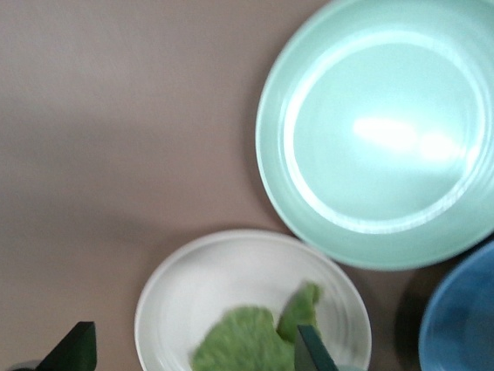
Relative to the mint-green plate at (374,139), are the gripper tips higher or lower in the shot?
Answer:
lower
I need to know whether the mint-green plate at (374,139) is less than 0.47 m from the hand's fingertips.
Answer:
yes
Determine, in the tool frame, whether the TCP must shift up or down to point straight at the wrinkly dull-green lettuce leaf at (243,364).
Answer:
down
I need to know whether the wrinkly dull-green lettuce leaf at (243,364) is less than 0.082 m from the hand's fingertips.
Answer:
no
